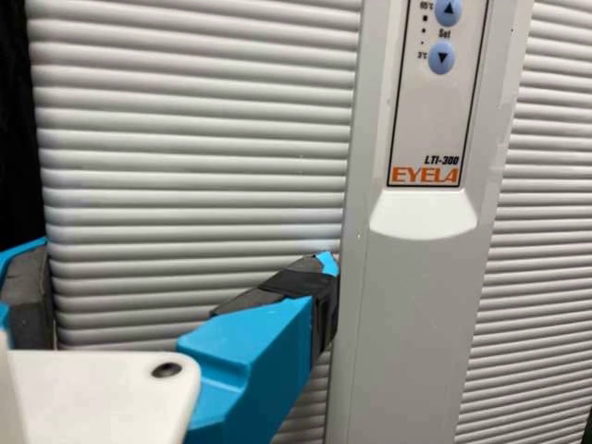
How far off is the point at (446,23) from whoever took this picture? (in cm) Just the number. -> 18.2
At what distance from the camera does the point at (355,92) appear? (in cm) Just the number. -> 17.7
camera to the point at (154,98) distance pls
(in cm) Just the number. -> 15.8
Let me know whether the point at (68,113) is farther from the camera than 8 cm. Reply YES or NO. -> YES.
